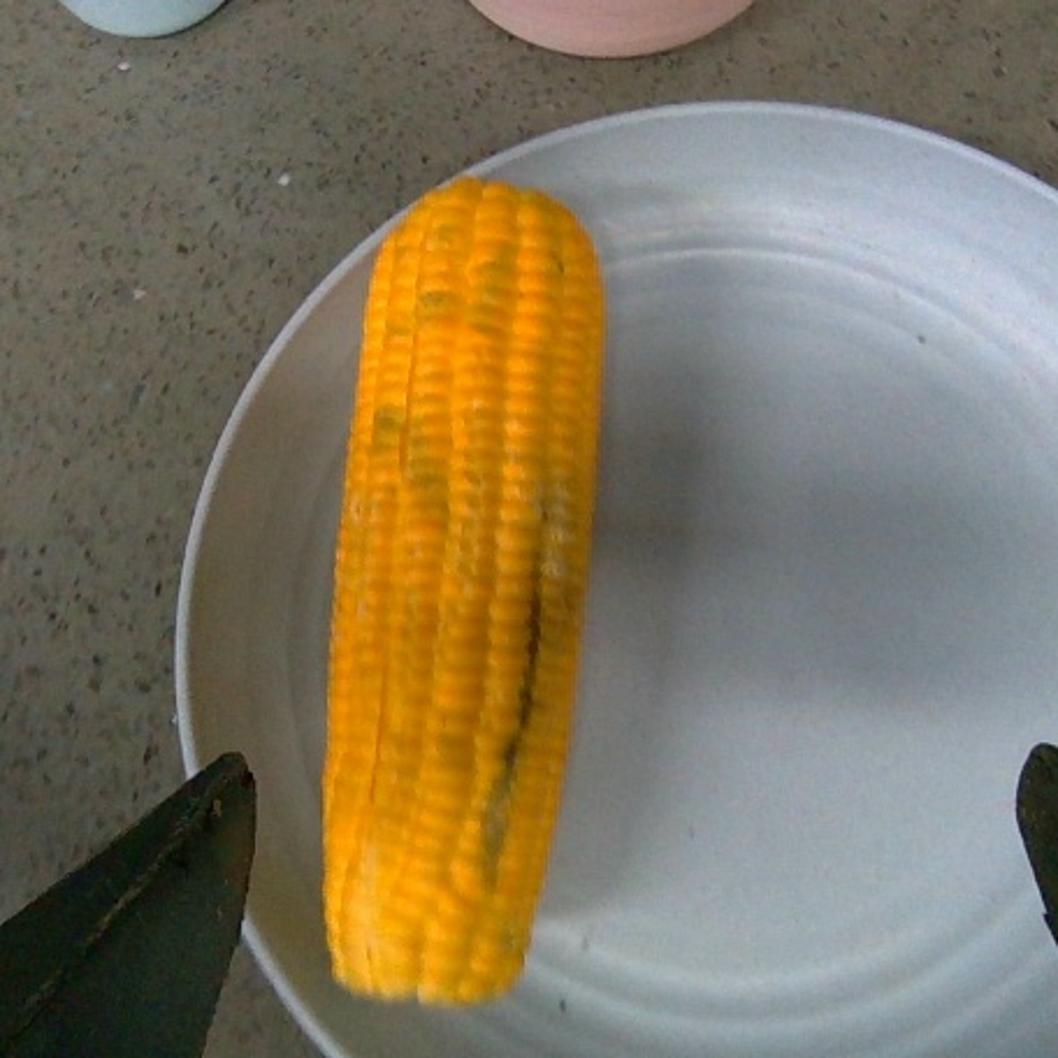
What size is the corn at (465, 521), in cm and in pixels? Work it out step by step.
Physical size ~ 14.7 cm
Endpoints: (417, 999), (500, 184)
Size in pixels = sqrt((500 - 417)**2 + (999 - 184)**2) = 819 px
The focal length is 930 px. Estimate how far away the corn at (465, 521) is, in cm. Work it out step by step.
Depth = focal length * physical size / size in pixels = 930 * 14.7 / 819 = 16.7 cm
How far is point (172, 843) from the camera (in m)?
0.082
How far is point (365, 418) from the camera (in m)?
0.173
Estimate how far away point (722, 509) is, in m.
0.203
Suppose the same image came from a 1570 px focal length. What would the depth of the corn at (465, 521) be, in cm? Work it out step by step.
Depth = focal length * physical size / size in pixels = 1570 * 14.7 / 819 = 28.2 cm
